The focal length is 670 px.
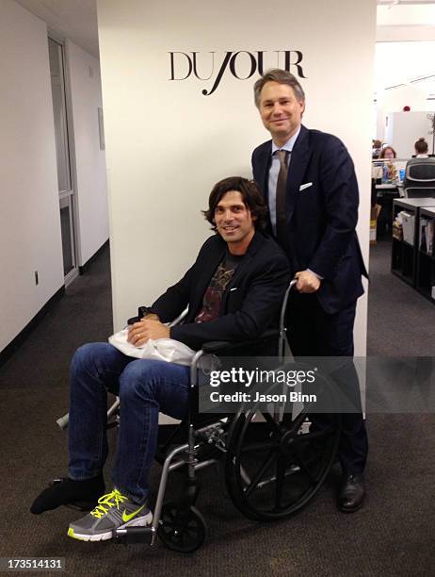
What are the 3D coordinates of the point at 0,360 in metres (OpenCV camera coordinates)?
(-1.38, 0.46, 4.27)

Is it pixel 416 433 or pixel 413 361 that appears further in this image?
pixel 413 361

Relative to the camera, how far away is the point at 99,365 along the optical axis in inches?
91.1

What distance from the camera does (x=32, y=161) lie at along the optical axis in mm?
5238

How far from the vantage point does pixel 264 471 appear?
2.42 m

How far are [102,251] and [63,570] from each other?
6.91 meters

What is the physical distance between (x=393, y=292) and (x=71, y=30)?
3836mm

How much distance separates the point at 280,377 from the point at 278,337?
15 centimetres

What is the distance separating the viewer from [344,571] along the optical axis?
2.18 metres

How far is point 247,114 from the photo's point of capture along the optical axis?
2.92 metres

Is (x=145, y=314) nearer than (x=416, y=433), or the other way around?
(x=145, y=314)

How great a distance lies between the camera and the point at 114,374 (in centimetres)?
234

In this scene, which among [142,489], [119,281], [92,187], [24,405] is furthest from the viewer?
[92,187]

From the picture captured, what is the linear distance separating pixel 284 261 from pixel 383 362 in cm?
205

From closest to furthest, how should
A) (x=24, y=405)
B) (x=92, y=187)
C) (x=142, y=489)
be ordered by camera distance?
(x=142, y=489) < (x=24, y=405) < (x=92, y=187)

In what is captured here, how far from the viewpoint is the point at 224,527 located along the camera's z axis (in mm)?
2461

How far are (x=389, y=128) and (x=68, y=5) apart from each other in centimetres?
981

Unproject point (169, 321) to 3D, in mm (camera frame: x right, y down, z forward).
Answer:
(-190, 131, 2621)

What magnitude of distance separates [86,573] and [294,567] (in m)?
0.68

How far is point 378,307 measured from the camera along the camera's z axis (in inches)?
219

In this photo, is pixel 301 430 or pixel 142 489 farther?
pixel 301 430

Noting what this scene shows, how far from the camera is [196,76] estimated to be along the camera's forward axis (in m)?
2.87

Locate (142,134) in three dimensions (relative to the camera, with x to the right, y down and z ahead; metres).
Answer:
(-0.33, -0.67, 2.92)
